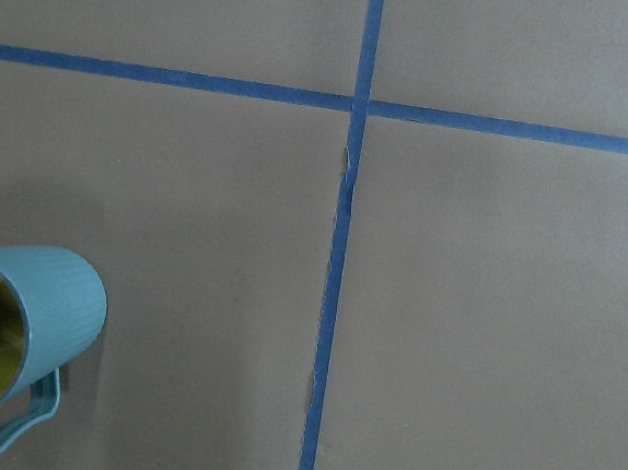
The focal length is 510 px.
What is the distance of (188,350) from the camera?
13.39 inches

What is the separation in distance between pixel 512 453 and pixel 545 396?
45mm

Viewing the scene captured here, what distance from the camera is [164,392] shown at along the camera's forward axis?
0.341 metres

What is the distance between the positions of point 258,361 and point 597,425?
0.239 metres

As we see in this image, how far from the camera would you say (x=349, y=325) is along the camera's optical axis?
1.117 feet

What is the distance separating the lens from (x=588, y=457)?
345mm

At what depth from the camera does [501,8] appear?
335mm

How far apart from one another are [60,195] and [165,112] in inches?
3.46

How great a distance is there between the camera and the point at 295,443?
342 millimetres

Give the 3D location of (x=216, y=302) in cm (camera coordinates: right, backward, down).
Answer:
(-6.5, -33.9, 4.5)

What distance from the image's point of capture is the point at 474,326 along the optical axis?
34.1 centimetres

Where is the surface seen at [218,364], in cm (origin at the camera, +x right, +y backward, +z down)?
(-6.4, -34.0, 8.7)

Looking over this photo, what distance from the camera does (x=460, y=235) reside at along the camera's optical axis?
340 mm

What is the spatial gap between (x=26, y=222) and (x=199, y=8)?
18.1cm

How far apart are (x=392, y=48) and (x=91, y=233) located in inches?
9.21

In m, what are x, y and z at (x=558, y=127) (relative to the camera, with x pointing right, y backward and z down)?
(0.165, -0.339, -0.073)

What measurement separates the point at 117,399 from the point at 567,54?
381 millimetres

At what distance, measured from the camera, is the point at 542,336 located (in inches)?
13.47
